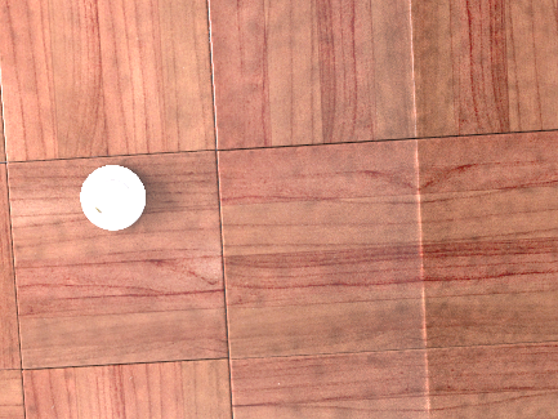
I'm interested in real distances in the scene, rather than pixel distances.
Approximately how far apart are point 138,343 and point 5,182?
316mm

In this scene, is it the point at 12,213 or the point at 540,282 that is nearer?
the point at 540,282

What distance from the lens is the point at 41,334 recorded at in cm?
173

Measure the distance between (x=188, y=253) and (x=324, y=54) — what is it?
36 cm

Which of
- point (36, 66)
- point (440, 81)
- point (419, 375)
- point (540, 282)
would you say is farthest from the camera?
point (419, 375)

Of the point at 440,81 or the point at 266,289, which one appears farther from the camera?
the point at 266,289

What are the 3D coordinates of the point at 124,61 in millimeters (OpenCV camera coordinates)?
(-229, -219, 1670)

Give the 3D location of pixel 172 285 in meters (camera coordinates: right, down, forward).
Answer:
(-0.16, 0.11, 1.73)

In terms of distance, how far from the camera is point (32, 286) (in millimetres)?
1715

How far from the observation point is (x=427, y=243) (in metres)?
1.69

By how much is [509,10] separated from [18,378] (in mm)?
969

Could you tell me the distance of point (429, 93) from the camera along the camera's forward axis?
1591mm

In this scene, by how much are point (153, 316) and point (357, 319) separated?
12.1 inches

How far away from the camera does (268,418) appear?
1.77 m

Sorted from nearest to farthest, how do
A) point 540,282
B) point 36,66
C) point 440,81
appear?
point 540,282
point 440,81
point 36,66

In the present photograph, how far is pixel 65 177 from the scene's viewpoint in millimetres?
1692

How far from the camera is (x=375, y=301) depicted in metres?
1.75

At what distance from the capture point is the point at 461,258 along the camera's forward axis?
1.47 metres

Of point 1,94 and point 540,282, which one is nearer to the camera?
point 540,282

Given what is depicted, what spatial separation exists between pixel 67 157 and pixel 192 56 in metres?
0.24

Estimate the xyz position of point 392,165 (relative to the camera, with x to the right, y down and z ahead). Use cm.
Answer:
(17, -7, 172)

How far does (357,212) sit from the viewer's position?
5.66 ft

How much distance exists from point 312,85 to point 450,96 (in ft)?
0.93
